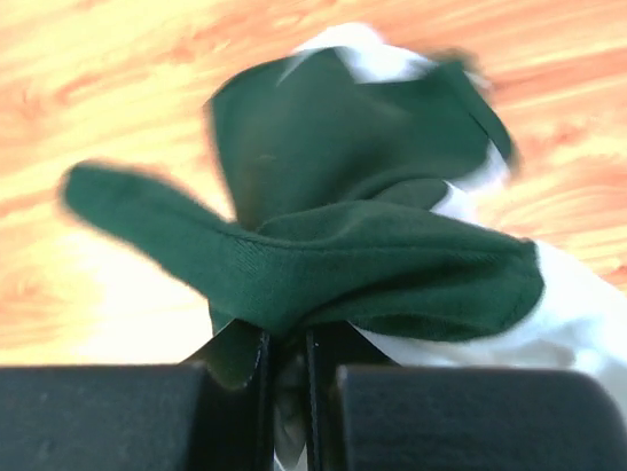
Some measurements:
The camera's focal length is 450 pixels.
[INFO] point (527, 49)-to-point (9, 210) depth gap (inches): 3
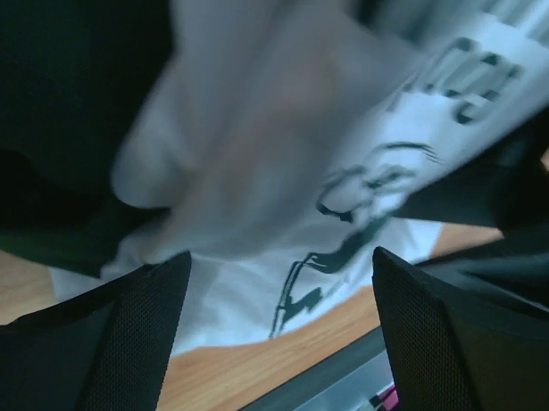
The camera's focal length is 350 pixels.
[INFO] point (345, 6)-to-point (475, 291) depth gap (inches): 3
